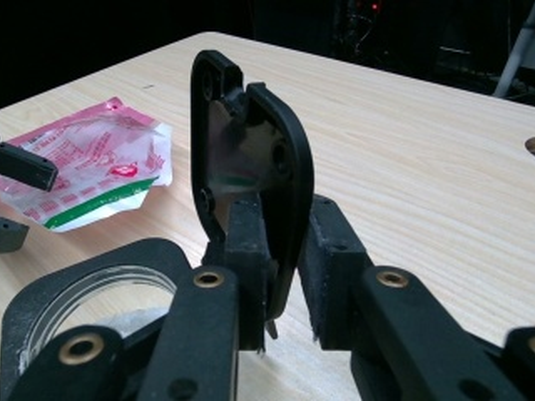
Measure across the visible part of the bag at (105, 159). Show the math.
Physical span ≈ 13.7 cm
Opposite edges: (4, 201), (171, 133)
Apparent span = √((171 - 4)² + (201 - 133)²) = 180 px
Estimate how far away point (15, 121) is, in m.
0.43
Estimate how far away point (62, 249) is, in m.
0.27
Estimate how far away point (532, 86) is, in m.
1.46
